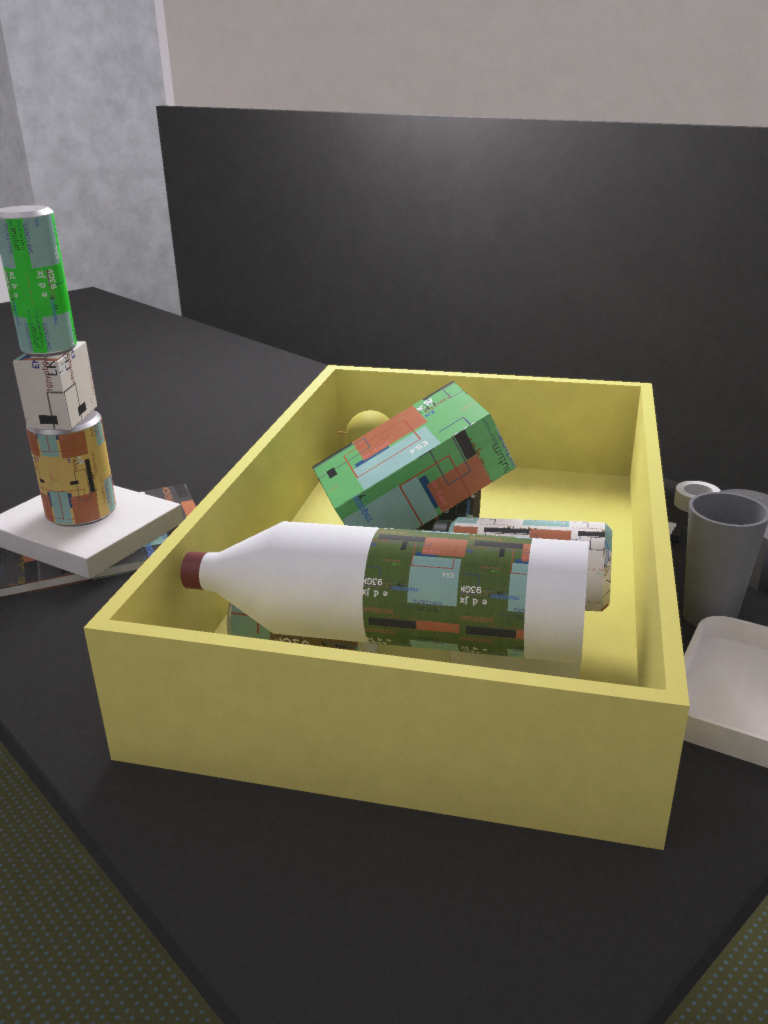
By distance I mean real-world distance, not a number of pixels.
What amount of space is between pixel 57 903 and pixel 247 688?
3.212 ft

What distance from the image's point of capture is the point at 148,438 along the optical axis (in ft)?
4.04

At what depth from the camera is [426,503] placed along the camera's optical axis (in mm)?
811

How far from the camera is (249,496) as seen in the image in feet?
2.81

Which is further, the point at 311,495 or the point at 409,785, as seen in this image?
the point at 311,495

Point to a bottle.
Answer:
(406, 588)

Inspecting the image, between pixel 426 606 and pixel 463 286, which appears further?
pixel 463 286

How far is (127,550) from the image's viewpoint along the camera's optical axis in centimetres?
90.8

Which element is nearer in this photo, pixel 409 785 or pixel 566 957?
pixel 566 957

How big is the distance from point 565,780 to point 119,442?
85.7cm

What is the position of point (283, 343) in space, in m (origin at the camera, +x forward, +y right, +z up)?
(2.001, -0.230, 0.386)

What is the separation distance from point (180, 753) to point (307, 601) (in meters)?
0.14

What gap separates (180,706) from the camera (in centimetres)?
61.7

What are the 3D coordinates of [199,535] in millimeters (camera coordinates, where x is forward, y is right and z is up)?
(749, -158, -20)

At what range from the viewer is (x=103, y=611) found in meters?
0.62

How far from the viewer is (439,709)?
1.853ft

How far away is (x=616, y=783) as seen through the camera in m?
0.56

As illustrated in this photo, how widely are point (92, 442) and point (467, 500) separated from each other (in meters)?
0.39
